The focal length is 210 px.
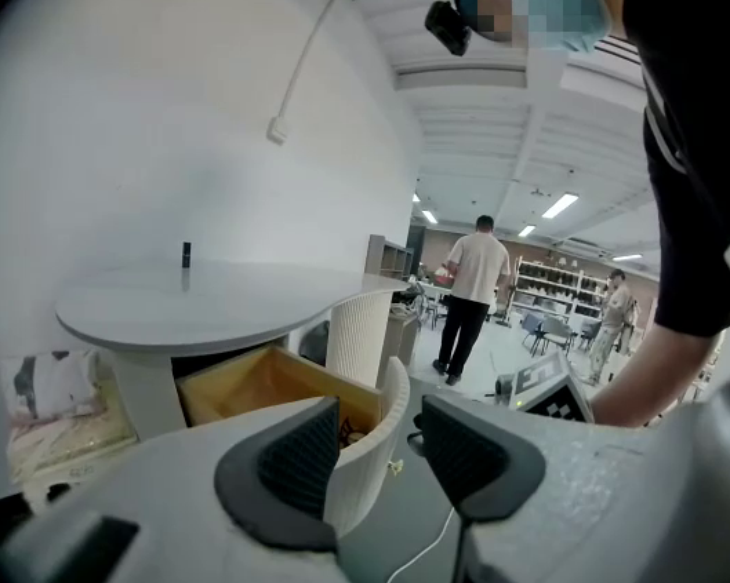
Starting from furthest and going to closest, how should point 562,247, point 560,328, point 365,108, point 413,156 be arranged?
point 562,247 → point 560,328 → point 413,156 → point 365,108

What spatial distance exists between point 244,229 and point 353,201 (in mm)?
829

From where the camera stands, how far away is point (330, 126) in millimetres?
991

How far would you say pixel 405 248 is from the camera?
7.181 ft

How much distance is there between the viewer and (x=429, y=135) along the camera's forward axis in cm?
238.7

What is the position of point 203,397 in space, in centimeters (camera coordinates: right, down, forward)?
(-28.6, 18.2, 29.4)

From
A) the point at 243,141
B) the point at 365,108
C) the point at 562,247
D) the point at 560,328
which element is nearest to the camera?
the point at 243,141

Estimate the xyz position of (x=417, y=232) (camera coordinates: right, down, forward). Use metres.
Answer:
(0.733, -0.847, 2.821)

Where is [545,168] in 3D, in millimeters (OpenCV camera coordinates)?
(2628, -1871, 2171)

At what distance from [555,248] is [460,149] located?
172.28 inches

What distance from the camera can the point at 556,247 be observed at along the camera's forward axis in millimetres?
4337

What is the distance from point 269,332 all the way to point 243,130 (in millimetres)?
836

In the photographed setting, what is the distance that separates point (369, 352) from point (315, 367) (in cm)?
63.9

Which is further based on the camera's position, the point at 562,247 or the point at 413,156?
the point at 562,247

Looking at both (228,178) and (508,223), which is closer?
(228,178)

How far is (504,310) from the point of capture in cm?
513.9

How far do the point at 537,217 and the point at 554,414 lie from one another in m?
5.742

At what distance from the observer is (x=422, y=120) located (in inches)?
82.69

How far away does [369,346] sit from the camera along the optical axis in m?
0.998

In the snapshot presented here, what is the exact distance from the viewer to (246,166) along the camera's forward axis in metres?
0.685

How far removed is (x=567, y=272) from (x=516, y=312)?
1844 millimetres

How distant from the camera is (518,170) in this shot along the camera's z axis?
2.231m

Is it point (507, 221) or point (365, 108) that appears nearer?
point (365, 108)
